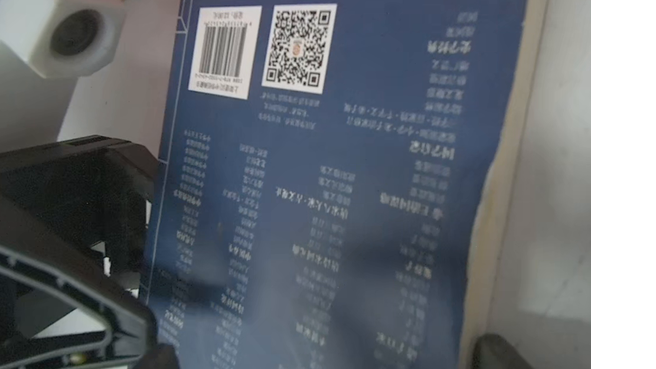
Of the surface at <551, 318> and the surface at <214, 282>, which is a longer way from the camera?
The surface at <214, 282>
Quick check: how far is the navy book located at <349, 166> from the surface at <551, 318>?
~54 millimeters
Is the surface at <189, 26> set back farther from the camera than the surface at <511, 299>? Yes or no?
Yes
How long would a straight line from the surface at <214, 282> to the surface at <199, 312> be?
~13 millimeters
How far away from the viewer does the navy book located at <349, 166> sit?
~108 millimeters
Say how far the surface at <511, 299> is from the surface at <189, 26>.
~135 millimeters
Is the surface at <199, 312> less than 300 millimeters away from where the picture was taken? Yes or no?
Yes
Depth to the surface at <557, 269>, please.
~91 millimeters
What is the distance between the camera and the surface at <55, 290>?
~125 millimeters
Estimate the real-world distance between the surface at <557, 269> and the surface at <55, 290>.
~136 millimeters
